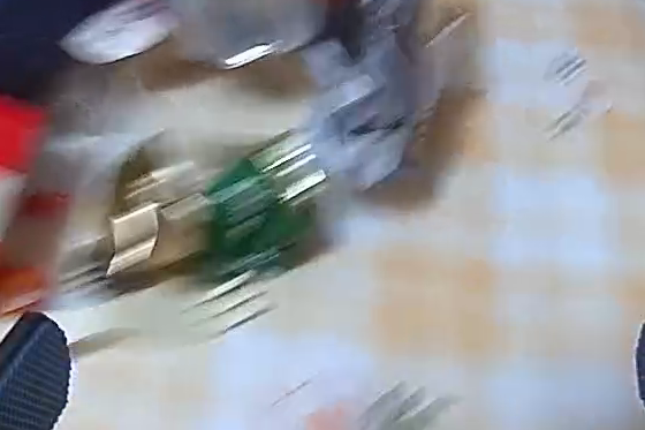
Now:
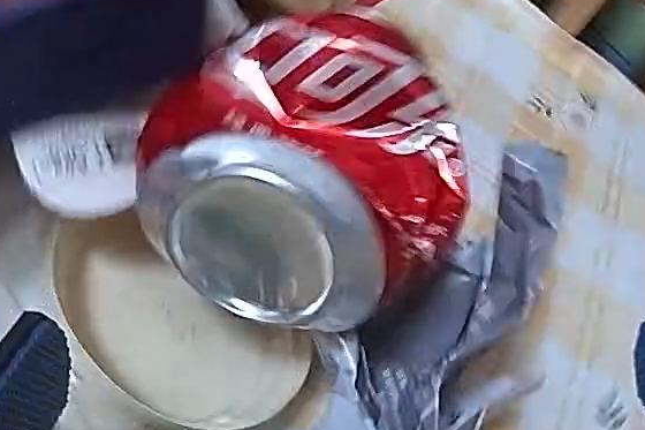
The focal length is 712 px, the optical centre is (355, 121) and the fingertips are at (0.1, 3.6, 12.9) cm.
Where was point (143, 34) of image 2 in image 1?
out of view
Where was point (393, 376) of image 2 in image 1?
[370, 55]
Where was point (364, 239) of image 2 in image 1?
out of view
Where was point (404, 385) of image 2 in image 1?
[379, 55]
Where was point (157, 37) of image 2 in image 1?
out of view
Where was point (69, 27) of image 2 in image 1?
out of view
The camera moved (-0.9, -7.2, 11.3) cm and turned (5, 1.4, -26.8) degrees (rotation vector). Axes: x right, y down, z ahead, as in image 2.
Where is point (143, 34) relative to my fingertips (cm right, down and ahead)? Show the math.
Match in image 1: out of view, so can't triangulate
Depth by eye ≈ 20.6 cm
Right of the camera ≈ -6.4 cm
Down from the camera ≈ -2.6 cm
Offset = (right, down, depth) − fingertips = (-6.4, -2.6, 20.6) − (0.1, 3.6, 12.9) = (-6.5, -6.2, 7.7) cm
Would closing now pinch that exact spot? no
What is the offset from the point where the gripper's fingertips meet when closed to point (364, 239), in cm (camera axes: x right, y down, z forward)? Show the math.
Match in image 1: out of view, so can't triangulate
Depth by eye ≈ 16.9 cm
Right of the camera = (x − centre x) × depth ÷ focal length = (364 − 355) × 16.9 ÷ 712 = 0.2 cm
Down from the camera = (y − centre y) × depth ÷ focal length = (239 − 121) × 16.9 ÷ 712 = 2.8 cm
Offset = (right, down, depth) − fingertips = (0.2, 2.8, 16.9) − (0.1, 3.6, 12.9) = (0.1, -0.8, 4.0) cm
Would closing now pinch that exact spot? no
